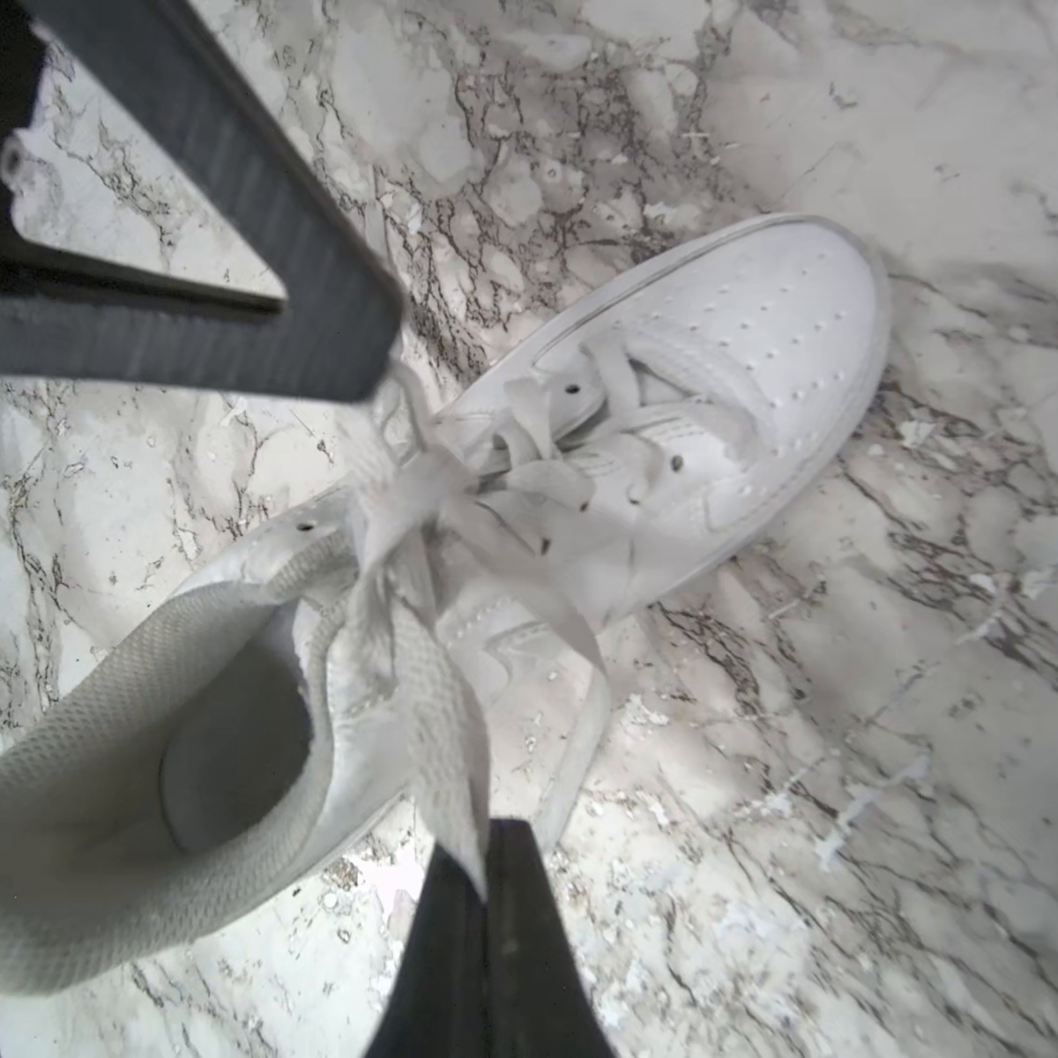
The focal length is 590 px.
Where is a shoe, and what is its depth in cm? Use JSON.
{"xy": [760, 302], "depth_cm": 16.4}
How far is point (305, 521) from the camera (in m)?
0.14
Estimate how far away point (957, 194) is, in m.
0.21
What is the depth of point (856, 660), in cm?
18.9
